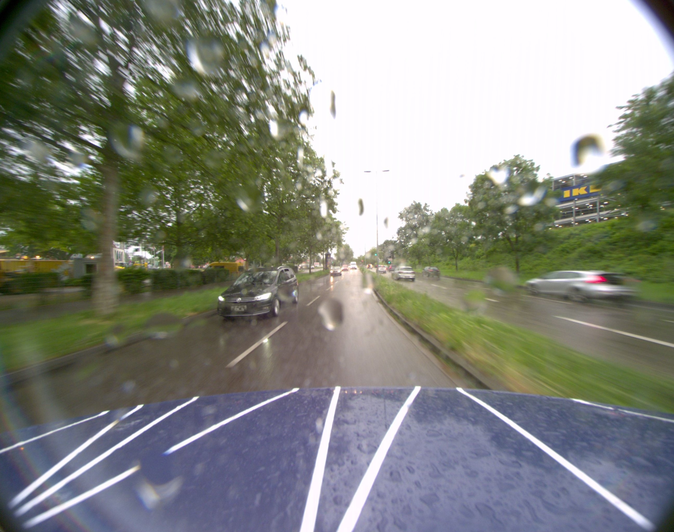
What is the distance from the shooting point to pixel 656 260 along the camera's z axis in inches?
673

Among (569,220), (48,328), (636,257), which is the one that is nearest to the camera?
(48,328)

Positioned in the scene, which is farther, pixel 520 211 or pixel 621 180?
pixel 520 211

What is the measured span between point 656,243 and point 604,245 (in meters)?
3.06

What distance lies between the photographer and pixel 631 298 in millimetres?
8556

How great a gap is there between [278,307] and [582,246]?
32847 mm

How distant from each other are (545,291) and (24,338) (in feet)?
63.2

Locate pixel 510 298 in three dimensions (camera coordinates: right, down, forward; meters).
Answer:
(9.16, 1.57, 12.60)

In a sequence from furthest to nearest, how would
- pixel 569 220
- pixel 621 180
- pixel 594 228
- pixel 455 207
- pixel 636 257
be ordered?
pixel 569 220
pixel 455 207
pixel 594 228
pixel 636 257
pixel 621 180

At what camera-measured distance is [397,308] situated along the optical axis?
310 inches

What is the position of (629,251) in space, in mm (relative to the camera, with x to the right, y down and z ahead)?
(24348, -1465, 19768)

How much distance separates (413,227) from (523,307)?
6605 cm

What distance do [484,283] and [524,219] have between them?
30.2ft

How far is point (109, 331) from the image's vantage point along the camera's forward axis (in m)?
6.17

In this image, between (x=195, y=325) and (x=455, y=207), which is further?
(x=455, y=207)

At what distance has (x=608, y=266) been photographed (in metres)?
19.0

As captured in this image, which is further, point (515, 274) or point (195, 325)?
point (515, 274)

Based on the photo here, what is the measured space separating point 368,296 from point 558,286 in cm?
908

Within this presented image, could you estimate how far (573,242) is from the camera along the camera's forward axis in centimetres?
2715

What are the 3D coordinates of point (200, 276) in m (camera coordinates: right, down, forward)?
(-12.73, 0.72, 21.88)

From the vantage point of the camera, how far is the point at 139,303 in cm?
1234

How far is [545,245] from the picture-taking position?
19.3 meters

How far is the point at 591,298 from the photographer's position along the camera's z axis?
974cm
